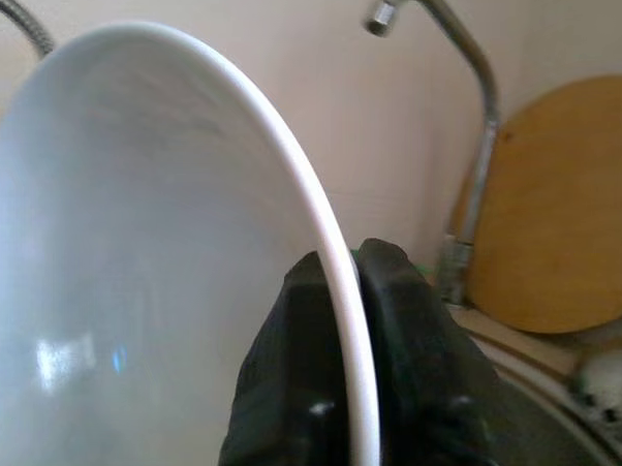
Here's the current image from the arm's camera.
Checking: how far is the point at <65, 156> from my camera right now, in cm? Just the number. 12.7
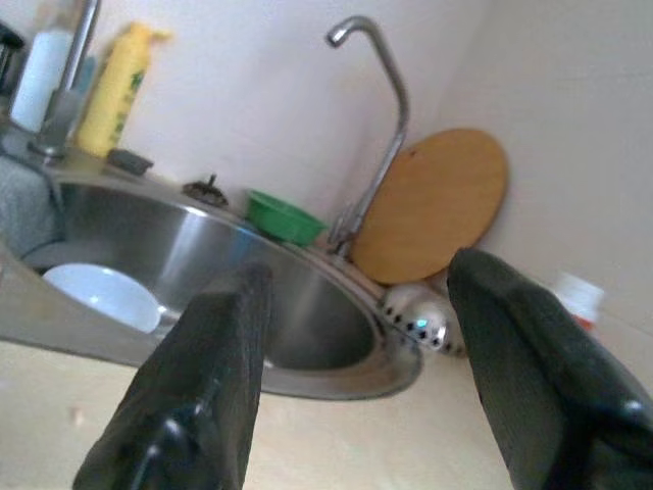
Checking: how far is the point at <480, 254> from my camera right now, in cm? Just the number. 9.2
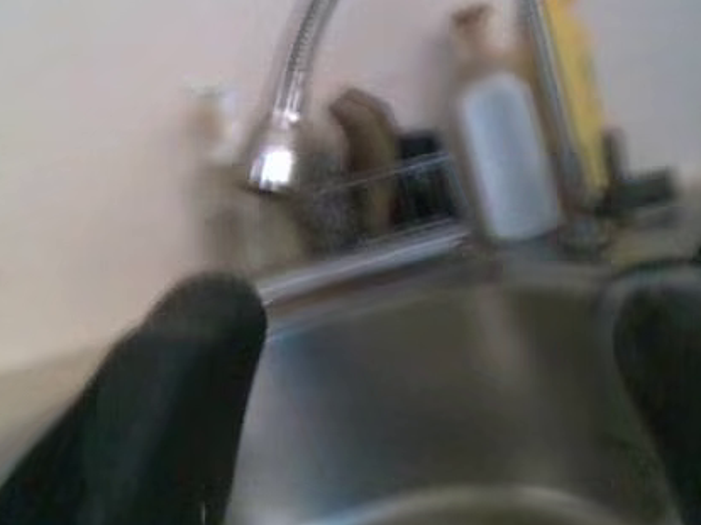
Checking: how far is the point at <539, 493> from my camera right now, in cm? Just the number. 48.7
